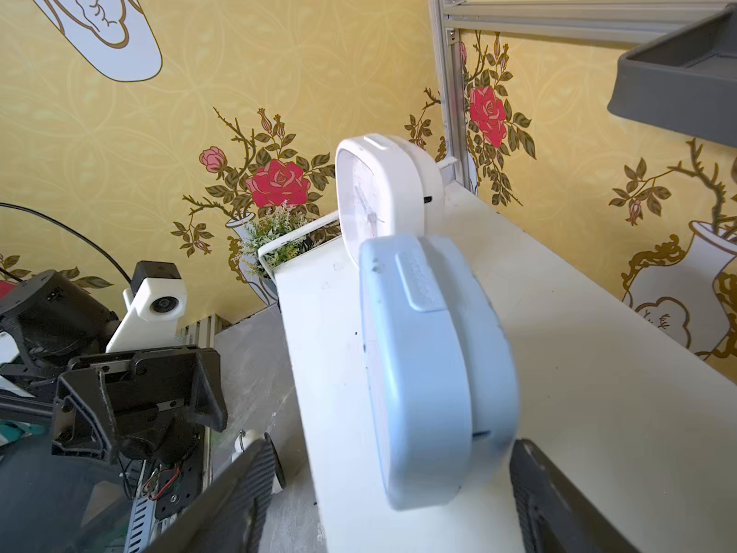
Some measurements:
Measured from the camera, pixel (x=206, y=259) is 74.4 centimeters away.
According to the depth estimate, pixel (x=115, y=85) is 53.8 centimeters from the camera.
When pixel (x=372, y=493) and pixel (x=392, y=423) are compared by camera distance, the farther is pixel (x=372, y=493).
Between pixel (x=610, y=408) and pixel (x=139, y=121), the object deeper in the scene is pixel (x=139, y=121).
